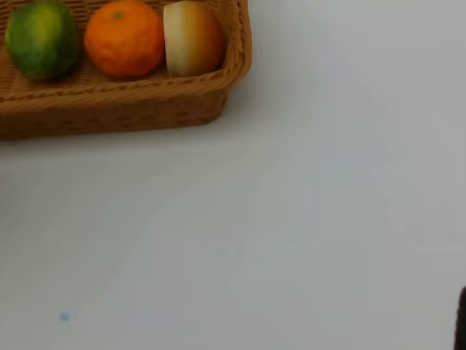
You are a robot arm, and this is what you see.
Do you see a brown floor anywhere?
No.

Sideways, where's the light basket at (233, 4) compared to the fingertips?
Right: 2.8 cm.

